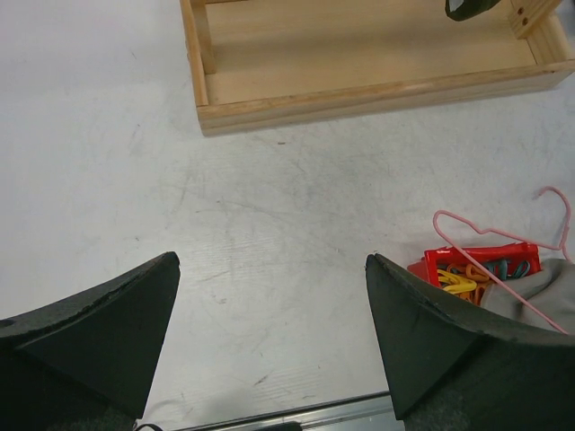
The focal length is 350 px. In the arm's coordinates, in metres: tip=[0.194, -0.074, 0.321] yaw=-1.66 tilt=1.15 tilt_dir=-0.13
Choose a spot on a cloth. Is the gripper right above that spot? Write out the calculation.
Cloth: pixel (548, 289)
Going straight down, the gripper lands at: (259, 296)
Error right in the picture ≈ 0.344 m
Error up in the picture ≈ 0.010 m
Picture right, in the arm's axes = (cos(yaw), sin(yaw)) = (cos(-1.66), sin(-1.66)) = (-0.089, -0.996)
Picture up, in the arm's axes = (-sin(yaw), cos(yaw)) = (0.996, -0.089)
Move = error right × picture right + error up × picture up = 0.344 × (-0.089, -0.996) + 0.010 × (0.996, -0.089) = (-0.021, -0.344) m
Target = tip + move = (0.194, -0.074) + (-0.021, -0.344) = (0.173, -0.418) m
Length of the move = √((-0.021)² + (-0.344)²) = 0.345 m
Lined up (within 0.02 m)? 0.345 ≥ 0.02, so no
